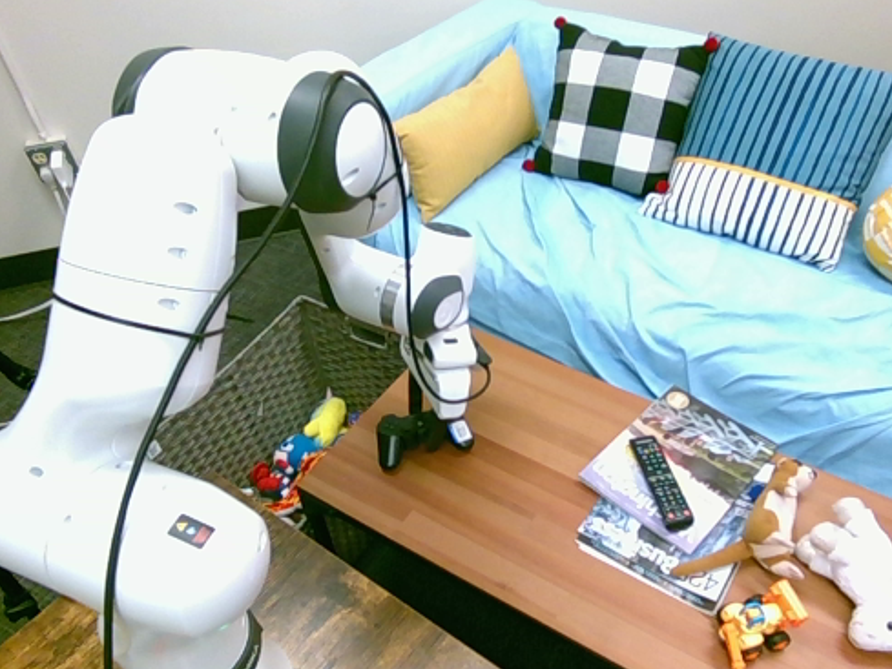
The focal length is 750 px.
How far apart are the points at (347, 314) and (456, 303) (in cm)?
14.7
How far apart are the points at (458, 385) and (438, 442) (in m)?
0.140
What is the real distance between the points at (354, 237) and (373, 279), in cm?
17.0
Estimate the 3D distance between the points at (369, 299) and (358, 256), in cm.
6.0
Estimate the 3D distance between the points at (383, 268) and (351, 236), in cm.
17.5
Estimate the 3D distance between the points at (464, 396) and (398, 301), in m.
0.187
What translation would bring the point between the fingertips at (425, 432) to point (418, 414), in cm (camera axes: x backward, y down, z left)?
-2.6, -2.9, 1.4
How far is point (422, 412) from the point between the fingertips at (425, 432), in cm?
4.2
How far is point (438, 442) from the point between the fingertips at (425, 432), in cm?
5.3
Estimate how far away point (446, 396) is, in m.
1.052
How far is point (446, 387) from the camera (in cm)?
104.7
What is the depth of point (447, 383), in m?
1.046
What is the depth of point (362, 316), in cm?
98.2
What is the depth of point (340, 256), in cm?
91.3
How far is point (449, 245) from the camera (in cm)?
98.8
